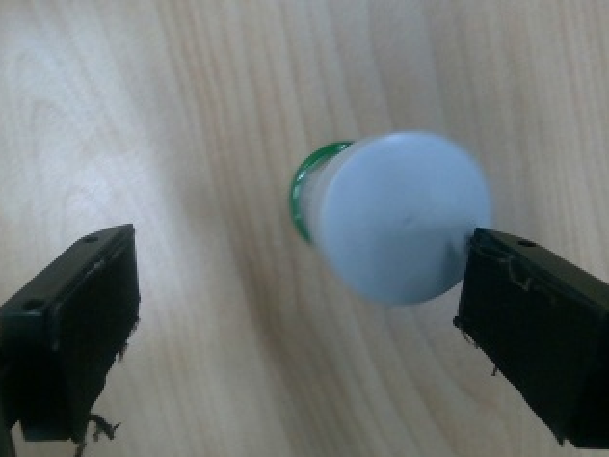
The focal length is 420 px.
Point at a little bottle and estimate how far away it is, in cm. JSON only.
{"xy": [388, 218], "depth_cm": 9.4}
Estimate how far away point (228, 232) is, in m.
0.148
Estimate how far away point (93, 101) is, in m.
0.138
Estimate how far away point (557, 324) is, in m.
0.069
